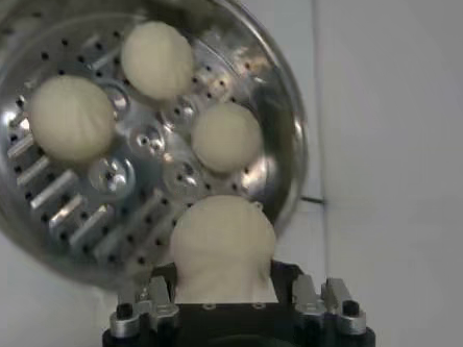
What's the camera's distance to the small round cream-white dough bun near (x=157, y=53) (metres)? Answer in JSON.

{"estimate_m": 0.332}

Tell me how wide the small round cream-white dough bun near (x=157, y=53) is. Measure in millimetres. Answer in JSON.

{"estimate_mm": 76}

